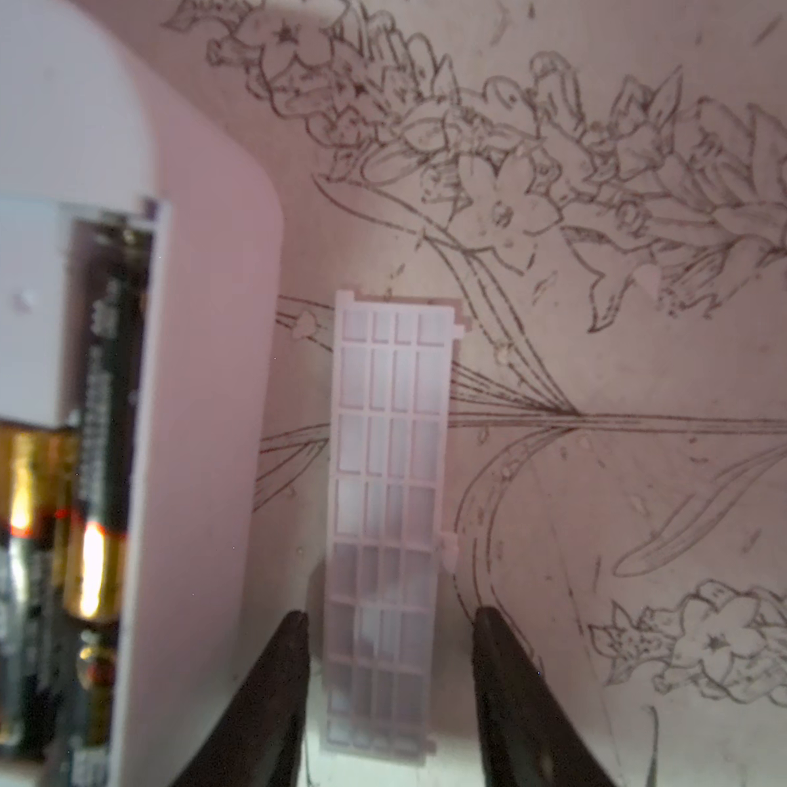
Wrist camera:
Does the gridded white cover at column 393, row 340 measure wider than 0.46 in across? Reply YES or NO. YES
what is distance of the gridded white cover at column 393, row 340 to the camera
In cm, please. Depth: 9.2 cm.
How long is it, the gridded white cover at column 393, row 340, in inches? Around 3.7 in long.
